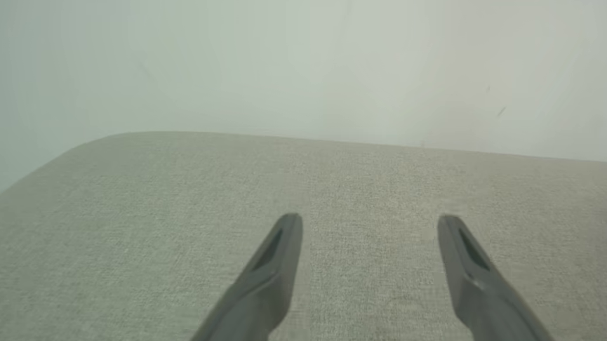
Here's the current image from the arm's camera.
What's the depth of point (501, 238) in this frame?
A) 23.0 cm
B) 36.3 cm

A

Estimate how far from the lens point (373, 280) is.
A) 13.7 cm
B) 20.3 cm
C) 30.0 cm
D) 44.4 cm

B

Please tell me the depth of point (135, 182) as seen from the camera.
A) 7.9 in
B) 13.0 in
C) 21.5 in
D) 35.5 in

B

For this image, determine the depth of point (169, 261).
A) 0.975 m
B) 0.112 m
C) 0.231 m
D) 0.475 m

C

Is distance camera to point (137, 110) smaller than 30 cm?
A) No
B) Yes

A

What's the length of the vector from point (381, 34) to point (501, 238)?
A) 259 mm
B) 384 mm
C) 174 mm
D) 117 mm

B

